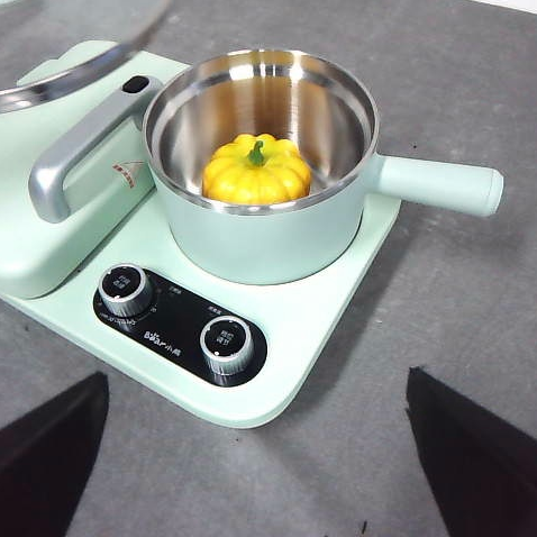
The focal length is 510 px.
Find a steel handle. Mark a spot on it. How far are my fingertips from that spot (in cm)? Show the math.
Where the fingertips would meet: at (260, 387), depth ≈ 12.3 cm
Steel handle: at (130, 99), depth ≈ 38.0 cm
Forward = object depth - fingertip depth = 38.0 - 12.3 = 25.7 cm
Right of the fingertips ≈ -9.5 cm
Down from the fingertips ≈ -15.4 cm
Straight-line distance = √(forward² + right² + down²) = √(25.7² + (-9.5)² + (-15.4)²) = 31.4 cm
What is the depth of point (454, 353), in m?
0.39
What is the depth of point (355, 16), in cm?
66.0
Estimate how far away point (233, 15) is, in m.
0.68
